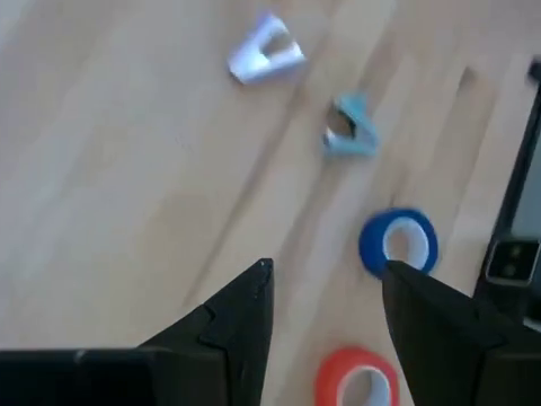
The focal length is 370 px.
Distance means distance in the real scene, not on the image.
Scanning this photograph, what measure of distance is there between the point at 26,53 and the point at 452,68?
357mm

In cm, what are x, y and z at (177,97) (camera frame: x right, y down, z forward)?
(-6.9, -7.8, 27.6)

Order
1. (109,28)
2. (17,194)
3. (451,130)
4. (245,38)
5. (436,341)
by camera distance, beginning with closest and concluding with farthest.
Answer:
(436,341), (17,194), (109,28), (245,38), (451,130)

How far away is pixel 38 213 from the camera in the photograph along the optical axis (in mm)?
244

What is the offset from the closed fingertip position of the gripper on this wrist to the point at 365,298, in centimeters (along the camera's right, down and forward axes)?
(6.1, 5.8, 18.5)

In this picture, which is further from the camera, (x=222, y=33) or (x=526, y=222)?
(x=526, y=222)

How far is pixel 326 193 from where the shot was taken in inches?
11.69

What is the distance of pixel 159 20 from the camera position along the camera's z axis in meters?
0.280

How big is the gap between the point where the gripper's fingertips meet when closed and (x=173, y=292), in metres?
0.177

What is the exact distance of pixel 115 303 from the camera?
24.8 cm

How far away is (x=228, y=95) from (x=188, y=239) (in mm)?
115

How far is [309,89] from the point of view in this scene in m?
0.305

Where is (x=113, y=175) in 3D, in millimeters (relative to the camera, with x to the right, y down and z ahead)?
(-108, -19, 258)

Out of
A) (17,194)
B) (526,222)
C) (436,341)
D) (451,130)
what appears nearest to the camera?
(436,341)

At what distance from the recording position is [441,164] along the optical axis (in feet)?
1.082

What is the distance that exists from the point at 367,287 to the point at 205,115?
7.38 inches

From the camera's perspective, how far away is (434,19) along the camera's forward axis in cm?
35.0

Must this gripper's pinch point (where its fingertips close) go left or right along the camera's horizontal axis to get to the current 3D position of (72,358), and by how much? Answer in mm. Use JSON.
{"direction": "left", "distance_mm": 36}

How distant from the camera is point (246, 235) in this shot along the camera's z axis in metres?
0.276

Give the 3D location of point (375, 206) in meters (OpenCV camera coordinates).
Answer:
(0.090, 0.003, 0.307)

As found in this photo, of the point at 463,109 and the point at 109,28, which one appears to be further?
the point at 463,109

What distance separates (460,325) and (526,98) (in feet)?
1.343

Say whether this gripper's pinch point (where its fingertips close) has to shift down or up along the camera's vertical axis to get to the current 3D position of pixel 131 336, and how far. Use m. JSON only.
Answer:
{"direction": "down", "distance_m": 0.069}

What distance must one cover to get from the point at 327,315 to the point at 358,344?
3.7cm

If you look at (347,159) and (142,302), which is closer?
(142,302)

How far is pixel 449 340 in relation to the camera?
66 millimetres

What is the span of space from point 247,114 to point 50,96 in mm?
135
